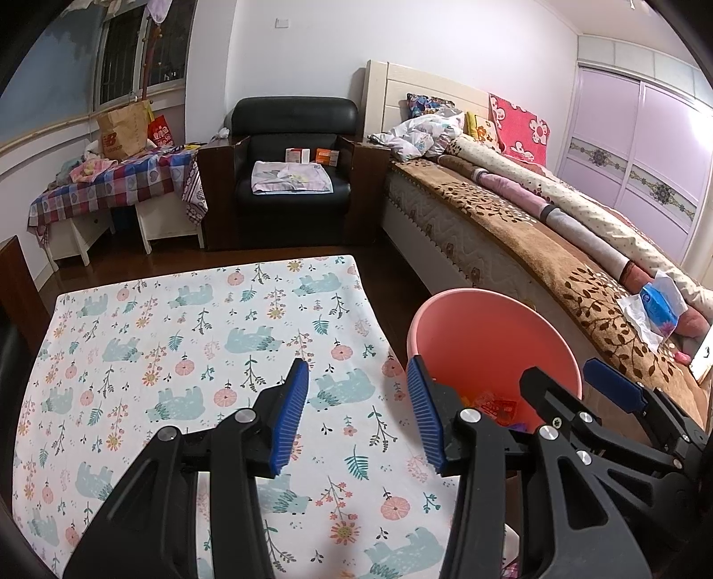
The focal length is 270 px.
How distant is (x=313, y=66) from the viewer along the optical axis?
132.3 centimetres

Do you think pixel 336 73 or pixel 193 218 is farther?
pixel 336 73

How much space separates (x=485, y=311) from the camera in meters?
0.346

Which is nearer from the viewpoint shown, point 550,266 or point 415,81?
point 550,266

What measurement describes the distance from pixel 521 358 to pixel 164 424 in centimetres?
43.7

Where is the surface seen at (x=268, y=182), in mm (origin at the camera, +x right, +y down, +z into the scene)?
(-396, -496, 1112)

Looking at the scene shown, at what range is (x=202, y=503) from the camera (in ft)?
0.456

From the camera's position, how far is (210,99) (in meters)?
1.212

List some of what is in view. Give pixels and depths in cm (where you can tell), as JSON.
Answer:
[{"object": "checked-cloth side table", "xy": [112, 187]}, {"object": "black armchair", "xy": [294, 215], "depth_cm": 123.1}, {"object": "floral tablecloth", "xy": [178, 338], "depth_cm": 26.5}, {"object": "pink bucket", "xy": [490, 338], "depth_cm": 35.8}]

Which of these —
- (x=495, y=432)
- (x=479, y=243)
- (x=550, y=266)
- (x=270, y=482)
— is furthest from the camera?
(x=479, y=243)

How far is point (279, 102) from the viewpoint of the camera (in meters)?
1.327

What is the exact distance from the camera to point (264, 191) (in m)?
1.092

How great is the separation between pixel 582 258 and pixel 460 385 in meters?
0.532

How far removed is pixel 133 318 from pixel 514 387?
53.9 cm

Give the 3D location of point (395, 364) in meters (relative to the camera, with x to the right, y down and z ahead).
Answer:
(0.038, 0.072, 0.270)

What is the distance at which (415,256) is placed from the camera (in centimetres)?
112.4

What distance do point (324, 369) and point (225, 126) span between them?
1.781m

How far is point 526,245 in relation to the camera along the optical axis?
0.585 m
